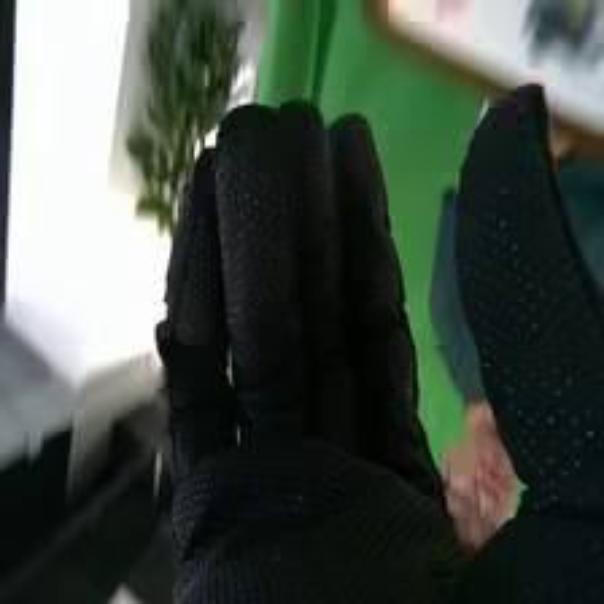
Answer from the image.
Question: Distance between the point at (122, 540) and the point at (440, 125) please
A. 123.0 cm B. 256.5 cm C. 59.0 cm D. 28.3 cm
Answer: B

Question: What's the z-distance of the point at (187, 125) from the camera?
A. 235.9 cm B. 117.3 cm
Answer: A

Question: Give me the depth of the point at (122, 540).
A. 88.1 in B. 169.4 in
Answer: A

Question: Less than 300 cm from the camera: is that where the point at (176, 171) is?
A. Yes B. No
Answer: A

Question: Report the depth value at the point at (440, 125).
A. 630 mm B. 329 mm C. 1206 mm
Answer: C

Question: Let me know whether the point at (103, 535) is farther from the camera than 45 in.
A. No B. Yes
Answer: B

